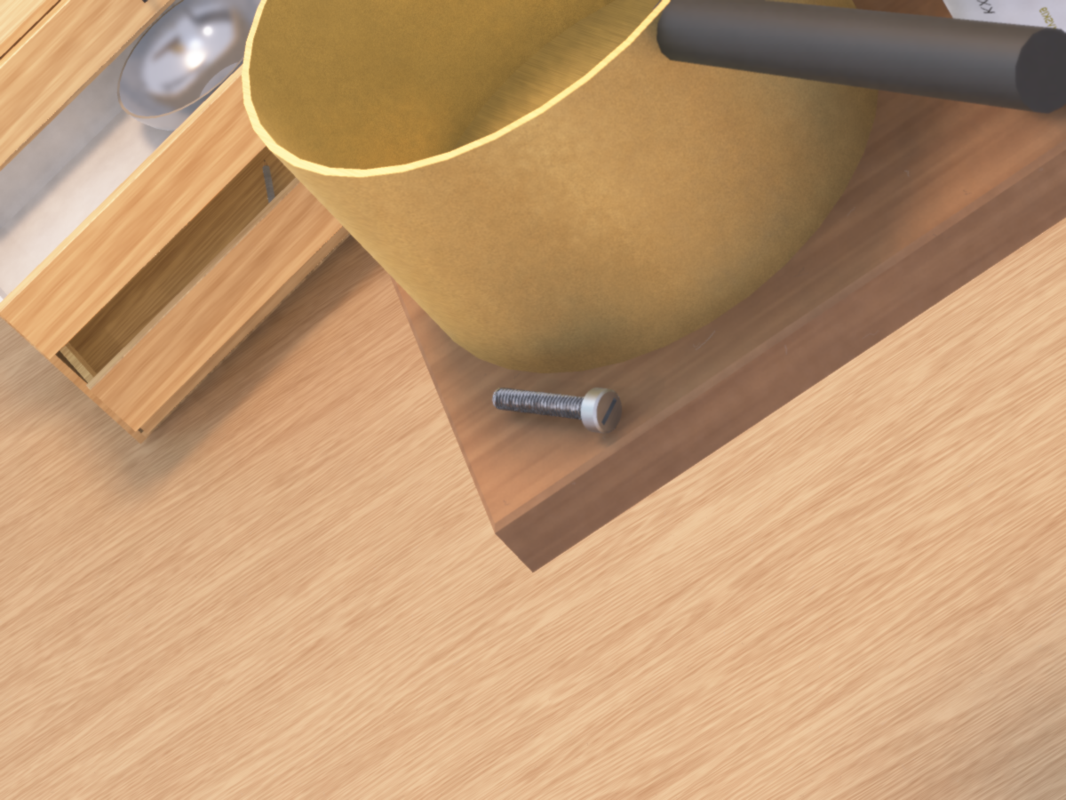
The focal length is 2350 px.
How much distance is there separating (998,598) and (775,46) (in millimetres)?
1249

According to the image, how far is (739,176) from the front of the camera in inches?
30.70

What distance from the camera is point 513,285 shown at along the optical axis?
795mm

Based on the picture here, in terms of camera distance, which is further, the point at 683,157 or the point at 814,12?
the point at 683,157

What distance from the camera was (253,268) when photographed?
2.416 m

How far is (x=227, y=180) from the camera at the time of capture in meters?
2.276

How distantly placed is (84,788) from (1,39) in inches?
29.01

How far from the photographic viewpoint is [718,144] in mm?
769

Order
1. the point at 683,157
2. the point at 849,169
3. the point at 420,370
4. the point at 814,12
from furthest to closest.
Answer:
the point at 420,370 > the point at 849,169 > the point at 683,157 > the point at 814,12

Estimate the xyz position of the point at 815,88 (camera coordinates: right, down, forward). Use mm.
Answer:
(95, -105, 794)

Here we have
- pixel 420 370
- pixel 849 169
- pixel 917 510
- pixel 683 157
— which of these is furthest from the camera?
pixel 420 370

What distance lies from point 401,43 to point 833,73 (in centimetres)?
29.0

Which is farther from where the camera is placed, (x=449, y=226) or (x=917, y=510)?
(x=917, y=510)

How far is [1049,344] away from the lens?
1.992 meters

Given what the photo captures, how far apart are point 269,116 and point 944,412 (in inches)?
49.57

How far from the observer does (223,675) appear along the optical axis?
7.512 ft

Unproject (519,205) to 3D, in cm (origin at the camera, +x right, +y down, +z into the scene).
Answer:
(-0.4, -6.3, 76.2)

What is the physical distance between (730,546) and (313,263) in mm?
732

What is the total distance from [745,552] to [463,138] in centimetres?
113.5

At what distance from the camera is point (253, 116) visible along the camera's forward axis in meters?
0.820

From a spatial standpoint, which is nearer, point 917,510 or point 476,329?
point 476,329

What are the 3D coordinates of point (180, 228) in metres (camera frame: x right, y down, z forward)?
(-0.340, -0.166, 2.271)

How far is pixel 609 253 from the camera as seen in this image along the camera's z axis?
781mm
